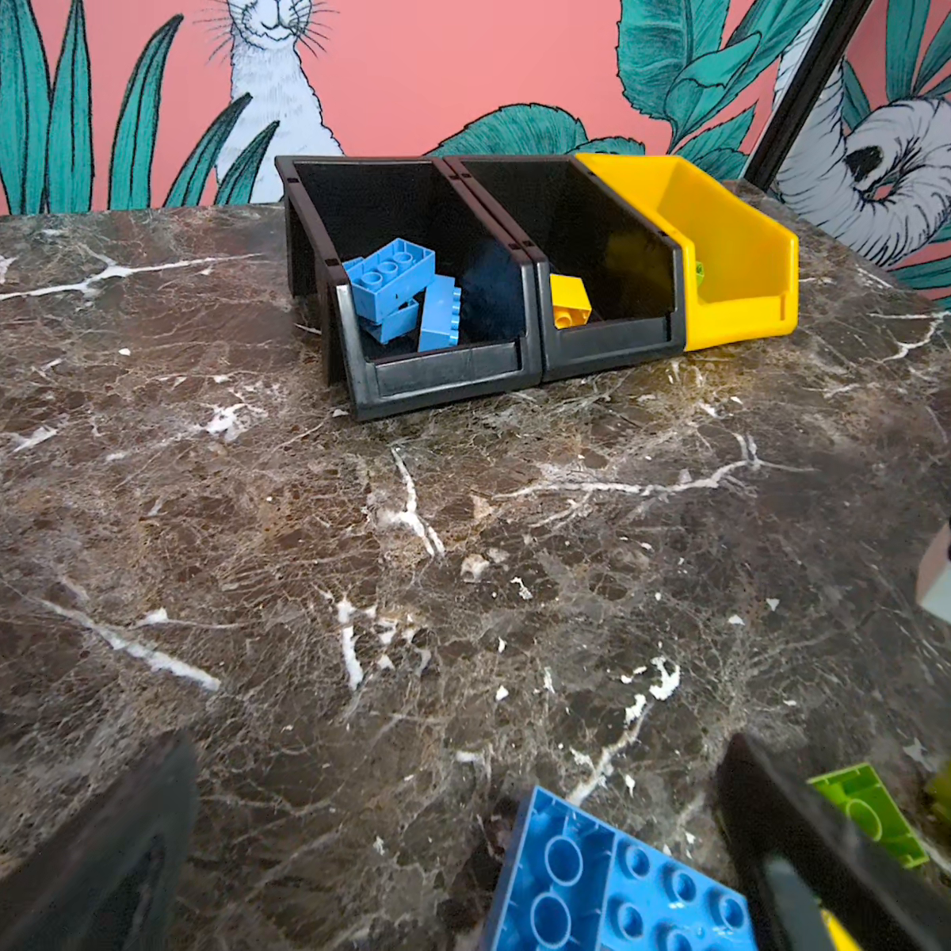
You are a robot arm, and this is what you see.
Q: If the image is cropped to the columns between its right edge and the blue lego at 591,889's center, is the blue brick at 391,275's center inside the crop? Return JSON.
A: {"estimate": "no"}
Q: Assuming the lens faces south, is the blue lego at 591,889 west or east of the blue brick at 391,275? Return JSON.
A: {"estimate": "west"}
